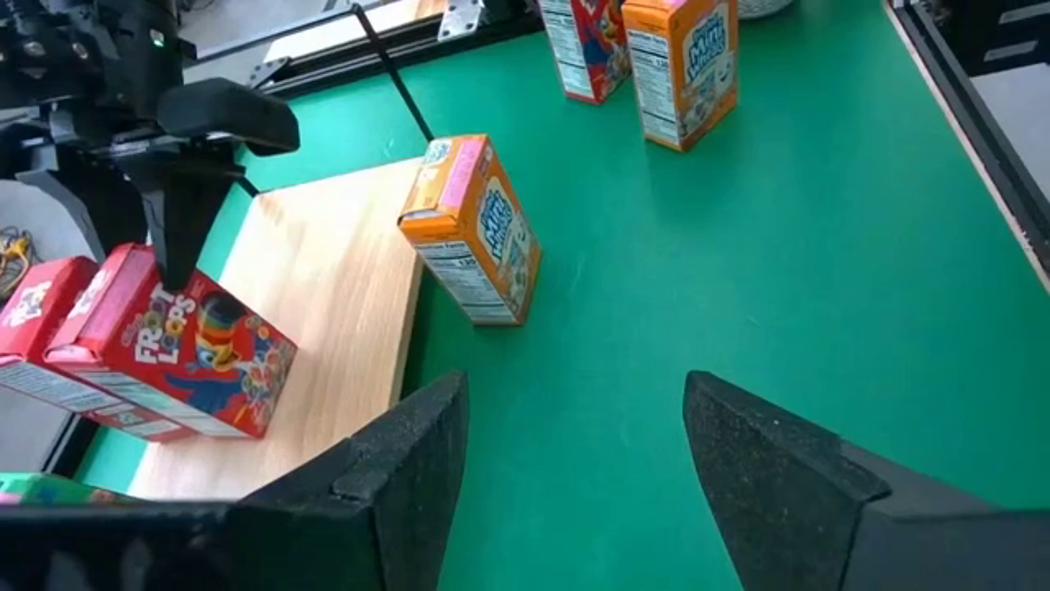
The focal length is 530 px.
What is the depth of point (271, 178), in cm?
60.8
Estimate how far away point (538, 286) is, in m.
0.41
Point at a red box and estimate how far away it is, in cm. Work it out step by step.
Pixel: (181, 352)
Opposite edges: (82, 295), (278, 394)
Size in the image = √((278 - 82)² + (394 - 295)²) = 220 px
Real size ≈ 12.7 cm
Depth = focal length × real size / size in the image = 530 × 12.7 / 220 = 30.6 cm
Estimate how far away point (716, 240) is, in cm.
38.6
